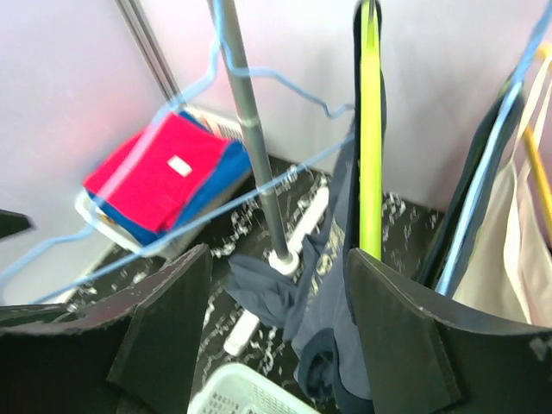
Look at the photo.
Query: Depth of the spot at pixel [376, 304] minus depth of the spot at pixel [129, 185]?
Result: -56.8 centimeters
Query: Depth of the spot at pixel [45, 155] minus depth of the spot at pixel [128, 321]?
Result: 54.9 centimeters
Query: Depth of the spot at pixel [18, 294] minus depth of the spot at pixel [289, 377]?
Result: 11.8 centimeters
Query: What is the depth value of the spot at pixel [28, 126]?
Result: 58.1 centimeters
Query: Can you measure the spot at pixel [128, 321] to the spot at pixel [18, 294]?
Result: 78.0 centimeters
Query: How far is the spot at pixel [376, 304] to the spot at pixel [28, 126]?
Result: 69.0 centimeters
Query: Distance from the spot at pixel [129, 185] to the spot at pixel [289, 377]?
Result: 46.9 centimeters
